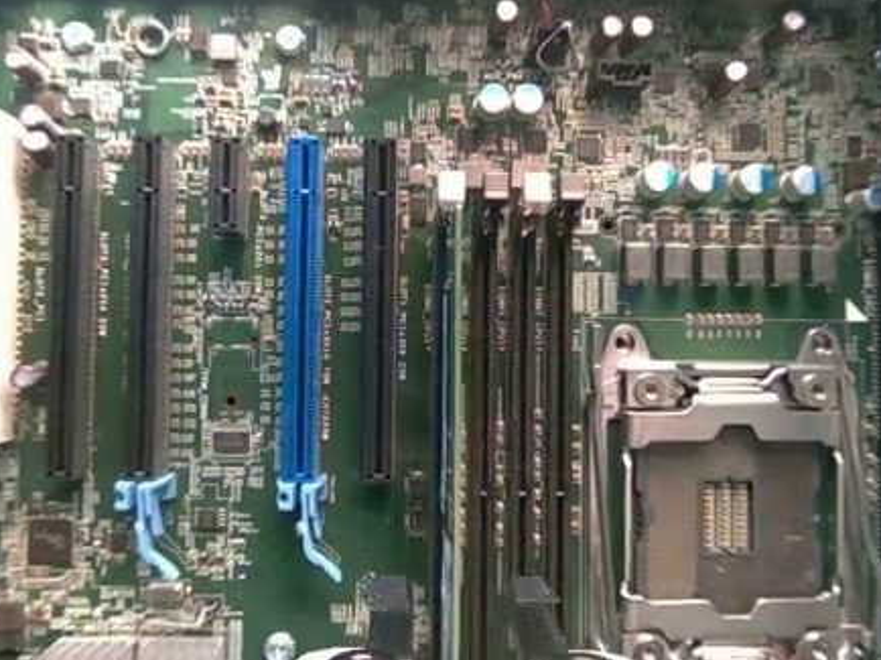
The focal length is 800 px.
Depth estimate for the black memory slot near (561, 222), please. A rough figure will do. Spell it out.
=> twenty-one centimetres
